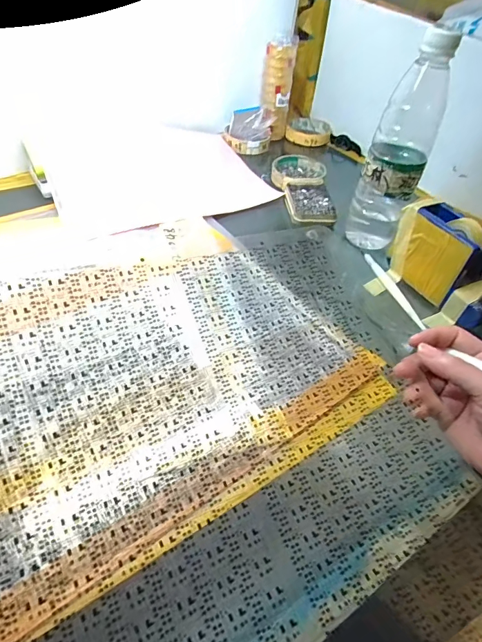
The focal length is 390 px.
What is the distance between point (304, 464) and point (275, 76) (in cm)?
66.8

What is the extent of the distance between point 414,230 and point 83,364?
0.370 m

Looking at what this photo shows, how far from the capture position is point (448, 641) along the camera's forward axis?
0.200 metres

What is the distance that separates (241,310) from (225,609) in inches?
7.08

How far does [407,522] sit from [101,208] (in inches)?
18.23

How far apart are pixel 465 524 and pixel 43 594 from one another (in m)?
0.236

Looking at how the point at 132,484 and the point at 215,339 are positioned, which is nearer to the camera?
the point at 132,484

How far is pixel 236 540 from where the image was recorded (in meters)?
0.217

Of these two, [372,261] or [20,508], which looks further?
[372,261]

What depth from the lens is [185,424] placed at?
24.3 centimetres

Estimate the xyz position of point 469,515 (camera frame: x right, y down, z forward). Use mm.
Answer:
(141, 119, 239)

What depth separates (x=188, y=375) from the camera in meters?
0.256

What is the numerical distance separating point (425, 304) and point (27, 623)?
0.441 m

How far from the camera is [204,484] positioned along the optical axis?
22.9 centimetres

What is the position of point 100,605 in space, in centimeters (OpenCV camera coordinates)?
(-6.9, 14.0, 19.2)

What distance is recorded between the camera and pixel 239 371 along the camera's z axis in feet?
0.880

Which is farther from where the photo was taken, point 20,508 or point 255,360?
point 255,360

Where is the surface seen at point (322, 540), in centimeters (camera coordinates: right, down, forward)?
(4.7, 12.5, 22.3)

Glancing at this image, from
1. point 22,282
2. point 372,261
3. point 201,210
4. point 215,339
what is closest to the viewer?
point 22,282

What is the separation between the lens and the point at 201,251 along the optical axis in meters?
0.462

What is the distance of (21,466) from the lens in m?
0.208

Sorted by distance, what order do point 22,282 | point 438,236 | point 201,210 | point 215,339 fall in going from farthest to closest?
point 201,210
point 438,236
point 215,339
point 22,282

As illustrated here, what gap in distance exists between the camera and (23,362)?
0.222 meters
